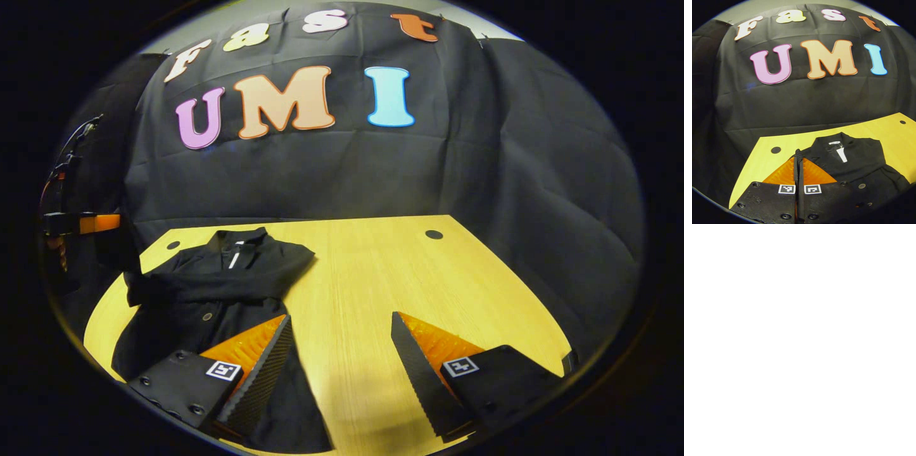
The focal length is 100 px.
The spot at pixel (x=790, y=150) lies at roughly 407 mm from the camera.
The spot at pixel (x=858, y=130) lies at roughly 462 mm from the camera.
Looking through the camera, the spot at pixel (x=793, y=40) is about 464 mm away.
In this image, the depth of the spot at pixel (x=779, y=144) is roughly 457 mm.
